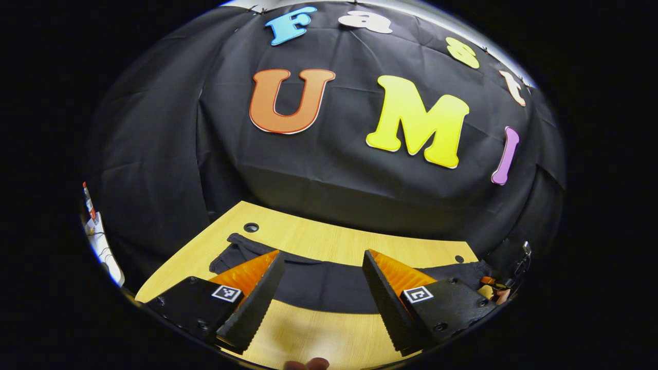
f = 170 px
[INFO] shallower of the point at (407, 232) and the cuffs at (231, 254): The cuffs at (231, 254)
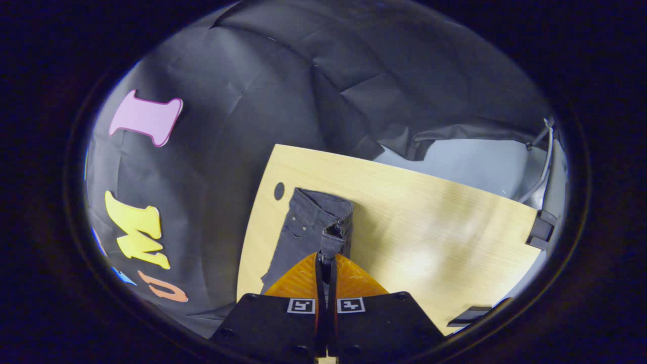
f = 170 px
[INFO] shallower of the point at (309, 185) and the point at (456, 133): The point at (309, 185)
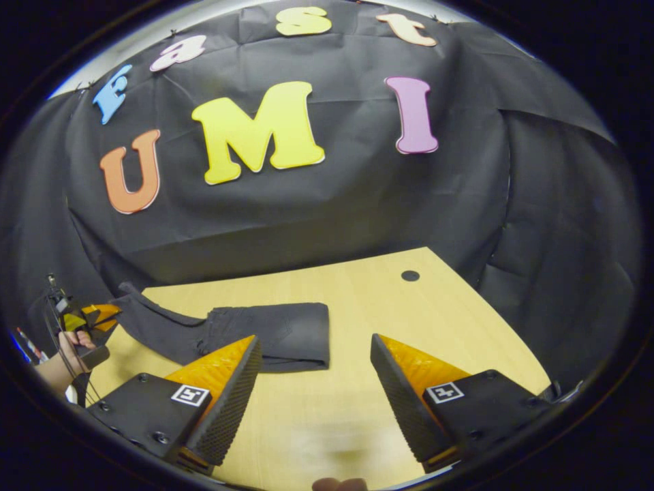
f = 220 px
[INFO] shallower of the point at (163, 381) and the wooden table at (368, 300): The point at (163, 381)
